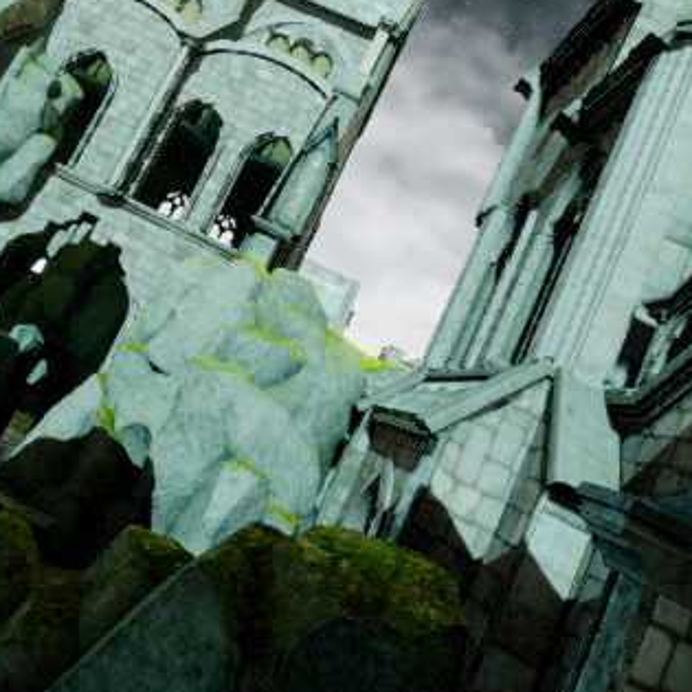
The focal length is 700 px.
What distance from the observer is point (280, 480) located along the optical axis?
626 inches

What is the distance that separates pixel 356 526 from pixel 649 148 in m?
8.51

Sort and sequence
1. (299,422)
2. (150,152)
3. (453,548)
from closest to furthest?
(453,548) < (299,422) < (150,152)

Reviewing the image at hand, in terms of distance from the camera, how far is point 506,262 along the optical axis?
15654 mm

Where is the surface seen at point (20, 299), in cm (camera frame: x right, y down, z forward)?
(-1732, -237, 3516)

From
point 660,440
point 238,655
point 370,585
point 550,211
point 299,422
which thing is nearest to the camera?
point 238,655

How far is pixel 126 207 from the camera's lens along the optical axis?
22776 mm

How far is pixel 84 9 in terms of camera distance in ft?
76.3

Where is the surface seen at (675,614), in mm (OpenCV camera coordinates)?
(1820, 1477, 4764)

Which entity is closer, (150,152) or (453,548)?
(453,548)

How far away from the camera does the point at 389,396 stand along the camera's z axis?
54.3 ft

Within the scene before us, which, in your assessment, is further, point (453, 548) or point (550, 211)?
point (550, 211)

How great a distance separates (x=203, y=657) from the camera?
22.5ft

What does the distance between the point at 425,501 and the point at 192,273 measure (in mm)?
10557

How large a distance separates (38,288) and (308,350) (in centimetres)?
2355

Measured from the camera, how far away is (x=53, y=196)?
22551 millimetres

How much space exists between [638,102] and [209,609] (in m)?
8.96

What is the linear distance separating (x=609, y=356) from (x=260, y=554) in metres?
5.16

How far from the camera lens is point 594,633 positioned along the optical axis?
515 cm

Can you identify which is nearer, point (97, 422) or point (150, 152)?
point (97, 422)

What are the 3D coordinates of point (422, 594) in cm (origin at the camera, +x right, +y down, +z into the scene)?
(69, 246, 794)

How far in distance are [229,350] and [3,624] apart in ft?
29.1

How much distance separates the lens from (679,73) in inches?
411
